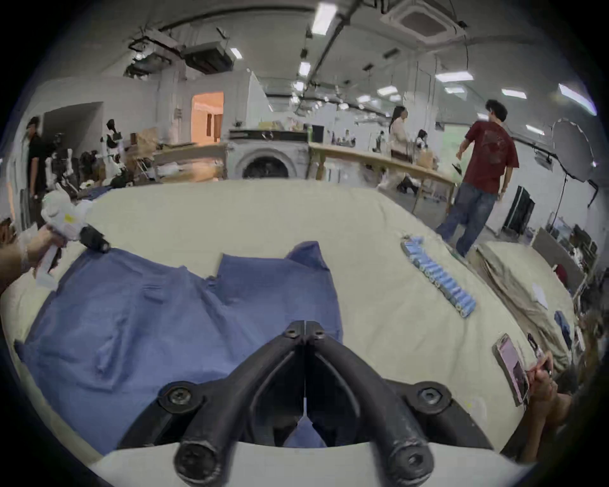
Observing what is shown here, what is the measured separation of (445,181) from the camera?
1.339 meters

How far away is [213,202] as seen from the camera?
552 millimetres

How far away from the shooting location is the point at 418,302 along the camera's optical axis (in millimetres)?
278

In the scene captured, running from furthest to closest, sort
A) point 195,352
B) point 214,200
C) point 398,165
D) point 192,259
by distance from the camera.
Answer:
point 398,165 → point 214,200 → point 192,259 → point 195,352

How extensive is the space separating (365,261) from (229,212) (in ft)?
1.302

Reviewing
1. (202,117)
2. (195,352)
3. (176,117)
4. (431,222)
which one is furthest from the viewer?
(202,117)

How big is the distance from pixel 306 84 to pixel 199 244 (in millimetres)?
8087

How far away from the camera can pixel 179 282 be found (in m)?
0.238

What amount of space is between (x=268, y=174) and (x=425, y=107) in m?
6.410

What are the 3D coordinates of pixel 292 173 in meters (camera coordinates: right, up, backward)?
(-0.090, 0.517, -1.266)

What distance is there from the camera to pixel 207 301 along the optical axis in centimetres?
22.3

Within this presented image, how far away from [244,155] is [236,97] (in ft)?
17.591

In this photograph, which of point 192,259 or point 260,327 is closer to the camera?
point 260,327

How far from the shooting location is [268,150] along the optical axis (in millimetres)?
1142

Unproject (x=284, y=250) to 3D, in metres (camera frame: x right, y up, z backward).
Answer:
(-0.041, -0.014, -0.369)

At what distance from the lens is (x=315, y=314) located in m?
0.236

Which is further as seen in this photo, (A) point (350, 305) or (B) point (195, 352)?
(A) point (350, 305)

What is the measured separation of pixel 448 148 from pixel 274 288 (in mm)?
5273

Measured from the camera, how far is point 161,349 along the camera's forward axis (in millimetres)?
150

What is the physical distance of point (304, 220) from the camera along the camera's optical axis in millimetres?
496

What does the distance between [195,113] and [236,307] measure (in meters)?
6.948

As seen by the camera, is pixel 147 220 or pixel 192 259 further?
pixel 147 220

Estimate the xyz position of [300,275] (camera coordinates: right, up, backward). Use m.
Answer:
(-0.006, -0.052, -0.289)
